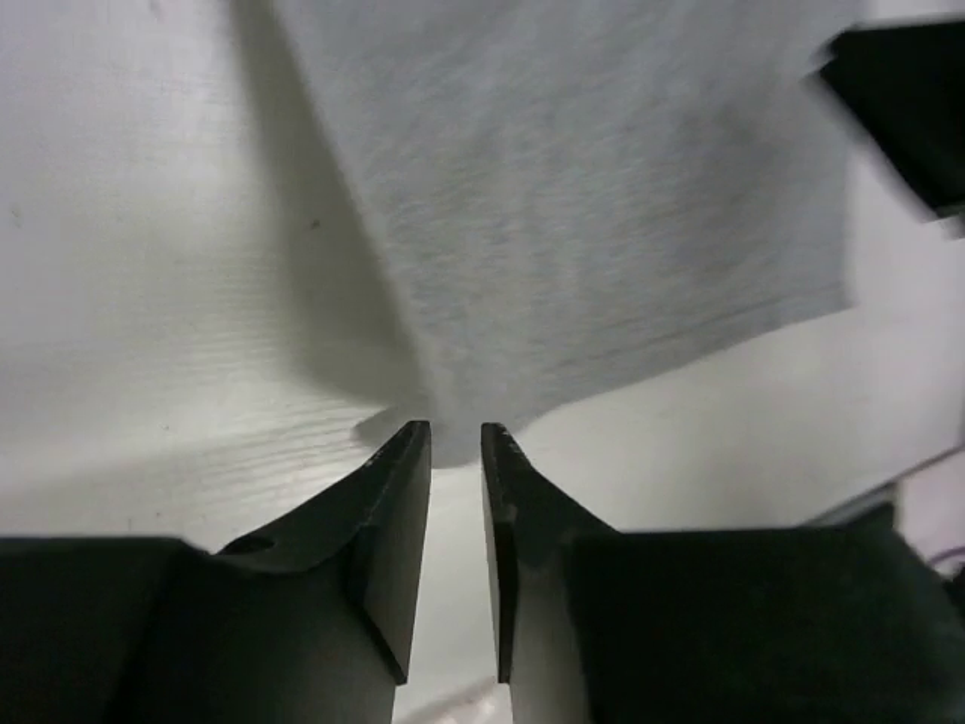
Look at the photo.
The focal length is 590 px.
(1) how far do I still have to push forward to be even with the grey fabric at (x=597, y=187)
Solution: 16.0 cm
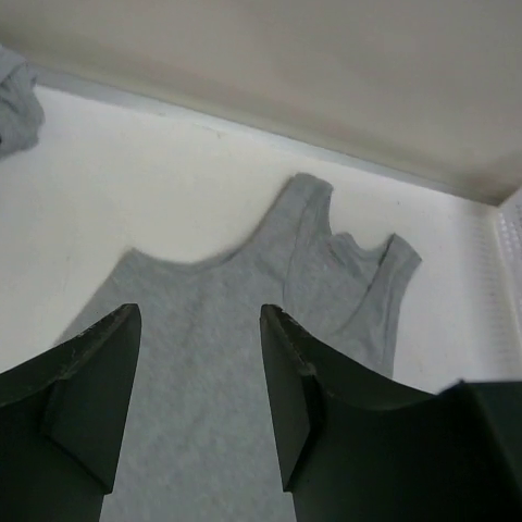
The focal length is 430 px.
(2) how far do I still have to push forward to be even with the grey fabric at (x=199, y=457)
Solution: 2.0 cm
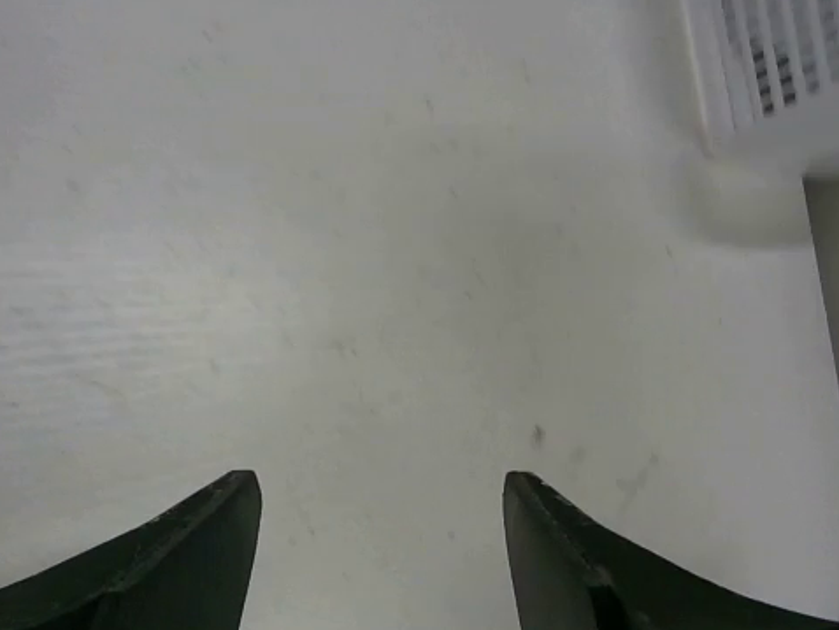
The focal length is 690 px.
(3) how far do I still have to push forward to be even with the basket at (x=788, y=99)
Solution: 32.7 cm
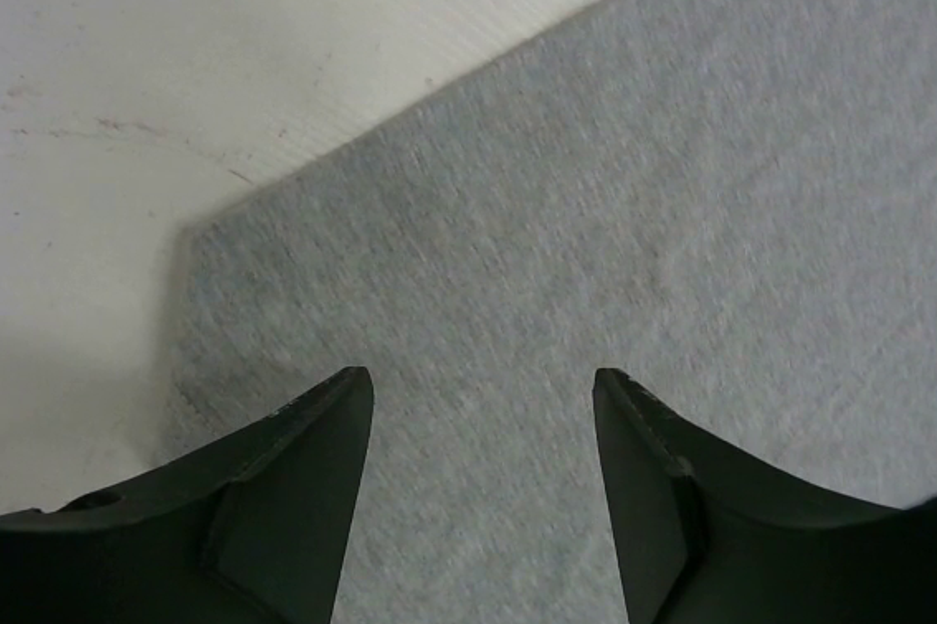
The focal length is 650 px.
(4) how far do I still have to push forward to be even with the grey fabric at (x=749, y=187)
Solution: 12.3 cm
